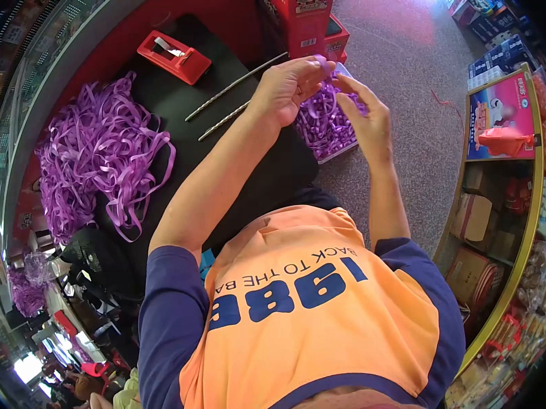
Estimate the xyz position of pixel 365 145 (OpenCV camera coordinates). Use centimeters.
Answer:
(13.1, -8.3, 26.9)

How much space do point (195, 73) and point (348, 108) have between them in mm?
266

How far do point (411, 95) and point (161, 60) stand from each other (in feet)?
4.588

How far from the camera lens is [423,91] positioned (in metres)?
0.999

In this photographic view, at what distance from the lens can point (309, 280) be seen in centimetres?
24.2

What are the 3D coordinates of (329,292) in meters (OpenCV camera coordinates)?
(0.064, 0.099, 0.216)

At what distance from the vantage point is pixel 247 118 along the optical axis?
0.232 metres

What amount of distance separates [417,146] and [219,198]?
1.290 m

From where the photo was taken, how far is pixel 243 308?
8.35 inches

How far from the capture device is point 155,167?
0.391 metres

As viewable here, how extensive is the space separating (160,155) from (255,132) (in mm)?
259

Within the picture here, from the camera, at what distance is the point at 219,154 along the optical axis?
24.4cm

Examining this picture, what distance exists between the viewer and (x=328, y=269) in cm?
24.2

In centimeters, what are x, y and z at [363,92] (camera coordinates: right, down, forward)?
(12.7, -15.4, 24.2)

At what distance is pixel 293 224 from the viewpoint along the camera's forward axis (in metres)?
0.411

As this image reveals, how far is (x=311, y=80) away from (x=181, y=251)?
11.99 inches

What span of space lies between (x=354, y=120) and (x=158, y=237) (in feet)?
1.032

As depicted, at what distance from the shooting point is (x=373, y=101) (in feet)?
0.784
